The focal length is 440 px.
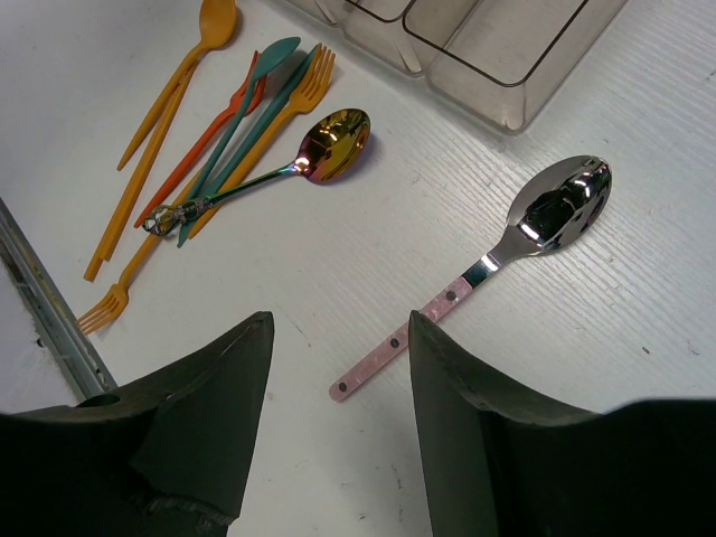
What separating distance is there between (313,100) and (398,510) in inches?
11.22

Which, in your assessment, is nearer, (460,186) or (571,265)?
(571,265)

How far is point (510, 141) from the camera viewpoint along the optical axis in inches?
10.57

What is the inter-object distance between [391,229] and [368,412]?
12.0 cm

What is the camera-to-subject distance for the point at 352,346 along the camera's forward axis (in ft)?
0.960

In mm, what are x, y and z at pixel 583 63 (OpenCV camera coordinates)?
(134, -126, 258)

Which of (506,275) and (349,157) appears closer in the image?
(506,275)

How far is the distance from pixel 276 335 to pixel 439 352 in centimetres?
22.4

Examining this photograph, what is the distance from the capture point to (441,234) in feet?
0.913

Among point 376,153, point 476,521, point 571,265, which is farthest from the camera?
point 376,153

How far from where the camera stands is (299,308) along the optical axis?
0.309 m

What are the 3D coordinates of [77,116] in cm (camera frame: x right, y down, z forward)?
(-26.8, -15.1, 41.3)

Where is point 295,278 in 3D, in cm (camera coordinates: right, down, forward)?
(-4.4, 0.2, 31.3)

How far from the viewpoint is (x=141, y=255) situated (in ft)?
1.180

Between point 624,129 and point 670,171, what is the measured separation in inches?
1.34

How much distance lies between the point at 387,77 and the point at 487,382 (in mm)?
266

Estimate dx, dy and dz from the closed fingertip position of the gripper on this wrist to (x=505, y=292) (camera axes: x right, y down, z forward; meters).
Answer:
(0.094, -0.006, 0.112)

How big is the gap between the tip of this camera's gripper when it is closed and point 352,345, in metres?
0.146

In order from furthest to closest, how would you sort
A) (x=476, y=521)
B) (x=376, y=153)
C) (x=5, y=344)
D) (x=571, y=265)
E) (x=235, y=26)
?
(x=5, y=344)
(x=235, y=26)
(x=376, y=153)
(x=571, y=265)
(x=476, y=521)

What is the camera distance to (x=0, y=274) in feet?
1.402

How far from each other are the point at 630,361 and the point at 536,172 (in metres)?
0.119

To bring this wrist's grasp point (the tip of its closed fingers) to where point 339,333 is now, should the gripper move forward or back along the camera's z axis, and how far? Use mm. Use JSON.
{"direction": "forward", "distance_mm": 147}

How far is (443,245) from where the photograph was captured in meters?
0.277

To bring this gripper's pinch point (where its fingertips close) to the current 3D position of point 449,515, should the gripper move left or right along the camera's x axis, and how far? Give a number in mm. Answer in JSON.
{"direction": "right", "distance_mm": 25}

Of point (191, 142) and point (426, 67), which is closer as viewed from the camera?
point (426, 67)

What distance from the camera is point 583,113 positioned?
0.255 metres

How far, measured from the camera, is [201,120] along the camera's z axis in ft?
1.172
